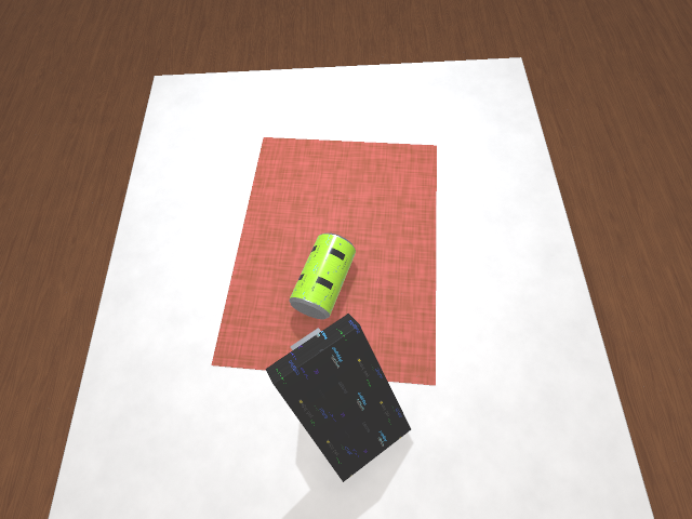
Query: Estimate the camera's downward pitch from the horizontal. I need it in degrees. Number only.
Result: 64
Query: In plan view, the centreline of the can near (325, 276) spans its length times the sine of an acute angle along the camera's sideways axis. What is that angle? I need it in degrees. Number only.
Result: 25
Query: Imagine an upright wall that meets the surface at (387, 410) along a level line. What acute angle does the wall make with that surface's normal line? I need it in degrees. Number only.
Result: 54
